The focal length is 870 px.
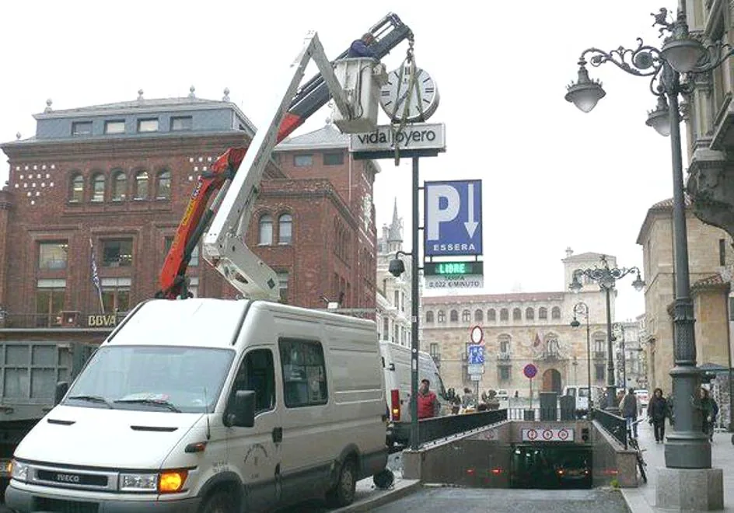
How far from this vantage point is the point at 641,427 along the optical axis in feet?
133

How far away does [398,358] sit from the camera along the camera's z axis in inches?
1020

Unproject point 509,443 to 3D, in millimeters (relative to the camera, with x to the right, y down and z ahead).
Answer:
(5669, 7430, 34625)

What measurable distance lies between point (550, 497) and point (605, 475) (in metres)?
6.82

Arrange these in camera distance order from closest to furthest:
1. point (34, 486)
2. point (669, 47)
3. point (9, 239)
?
point (34, 486), point (669, 47), point (9, 239)

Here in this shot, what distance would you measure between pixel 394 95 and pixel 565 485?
2288 centimetres

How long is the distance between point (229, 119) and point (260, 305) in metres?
44.9

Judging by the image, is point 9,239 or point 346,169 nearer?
point 9,239

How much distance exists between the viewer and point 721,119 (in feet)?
53.9

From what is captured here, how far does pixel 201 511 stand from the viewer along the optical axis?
8.28 m

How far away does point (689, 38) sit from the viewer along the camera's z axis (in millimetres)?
10992

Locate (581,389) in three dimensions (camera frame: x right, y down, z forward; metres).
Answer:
(18.10, 11.23, 73.38)

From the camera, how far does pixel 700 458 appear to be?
11570mm

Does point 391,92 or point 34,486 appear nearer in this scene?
point 34,486

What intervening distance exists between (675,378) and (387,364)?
42.9ft

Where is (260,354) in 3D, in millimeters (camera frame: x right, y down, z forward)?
(-1191, 1096, 9711)

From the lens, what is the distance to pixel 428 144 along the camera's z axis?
54.6 ft

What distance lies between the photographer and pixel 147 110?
54.9 meters

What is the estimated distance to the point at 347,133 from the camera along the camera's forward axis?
15750 millimetres

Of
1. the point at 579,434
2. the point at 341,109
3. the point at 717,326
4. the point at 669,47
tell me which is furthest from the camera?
the point at 717,326

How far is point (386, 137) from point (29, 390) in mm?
7926

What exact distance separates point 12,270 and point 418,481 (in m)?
43.2

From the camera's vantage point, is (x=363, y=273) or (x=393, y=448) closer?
(x=393, y=448)
